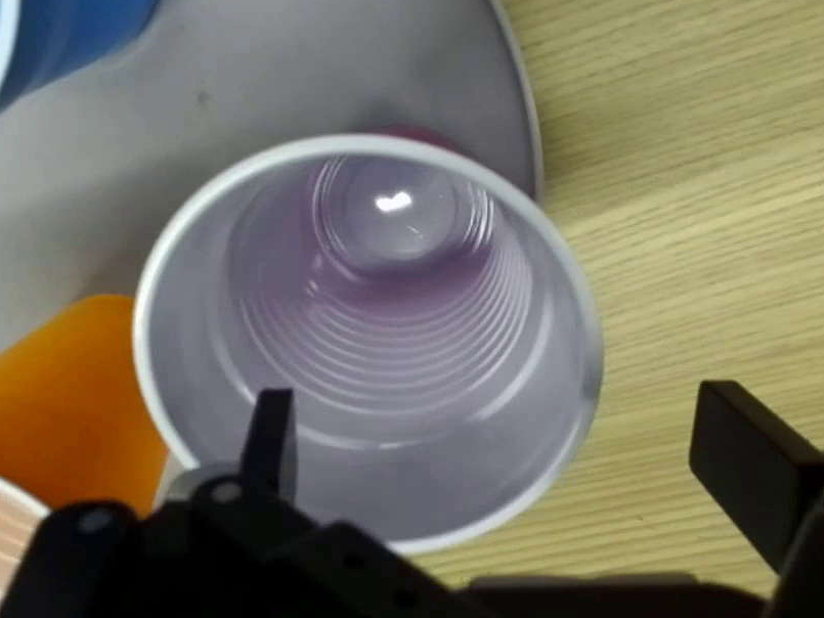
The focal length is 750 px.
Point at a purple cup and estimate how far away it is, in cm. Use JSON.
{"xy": [369, 341], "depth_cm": 23.7}
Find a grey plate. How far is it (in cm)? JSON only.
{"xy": [266, 64], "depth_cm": 24.0}
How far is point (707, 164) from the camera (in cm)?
24.3
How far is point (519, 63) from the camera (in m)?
0.221
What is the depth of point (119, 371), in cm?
23.5
